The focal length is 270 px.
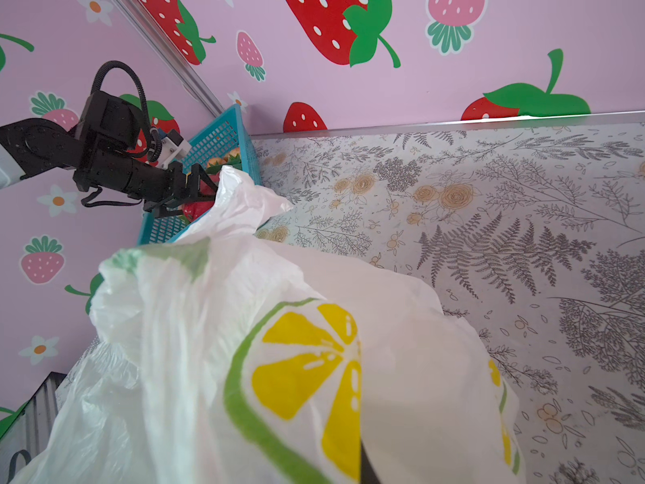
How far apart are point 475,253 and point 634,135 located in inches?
7.73

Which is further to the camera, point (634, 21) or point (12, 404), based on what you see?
point (12, 404)

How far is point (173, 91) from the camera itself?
0.701 meters

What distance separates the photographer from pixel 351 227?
41.0 centimetres

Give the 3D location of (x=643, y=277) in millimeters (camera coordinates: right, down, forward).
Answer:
(265, 27, 224)

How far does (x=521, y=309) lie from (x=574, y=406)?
74mm

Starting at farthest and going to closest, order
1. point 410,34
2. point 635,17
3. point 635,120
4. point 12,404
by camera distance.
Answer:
point 12,404 > point 410,34 > point 635,120 > point 635,17

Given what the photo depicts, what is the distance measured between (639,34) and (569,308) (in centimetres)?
26.6

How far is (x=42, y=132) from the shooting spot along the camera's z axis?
0.345 metres

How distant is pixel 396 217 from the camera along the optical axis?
1.240 ft

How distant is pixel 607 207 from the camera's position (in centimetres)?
26.1

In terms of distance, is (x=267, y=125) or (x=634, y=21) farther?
(x=267, y=125)

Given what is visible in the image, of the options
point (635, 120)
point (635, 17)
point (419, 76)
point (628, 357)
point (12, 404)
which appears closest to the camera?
point (628, 357)

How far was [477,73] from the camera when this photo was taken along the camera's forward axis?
365mm

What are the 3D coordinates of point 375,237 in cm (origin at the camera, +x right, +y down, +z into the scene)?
(7.4, -0.7, 37.8)

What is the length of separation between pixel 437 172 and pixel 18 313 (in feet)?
2.828

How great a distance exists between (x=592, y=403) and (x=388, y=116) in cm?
45.2

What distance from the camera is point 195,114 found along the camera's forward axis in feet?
2.466

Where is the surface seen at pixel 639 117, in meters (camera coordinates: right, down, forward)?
(0.347, -0.128, 0.293)

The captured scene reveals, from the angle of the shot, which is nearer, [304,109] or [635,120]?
[635,120]

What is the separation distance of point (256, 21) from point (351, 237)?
1.366ft

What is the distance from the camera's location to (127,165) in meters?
0.423

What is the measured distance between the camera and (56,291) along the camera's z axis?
612mm
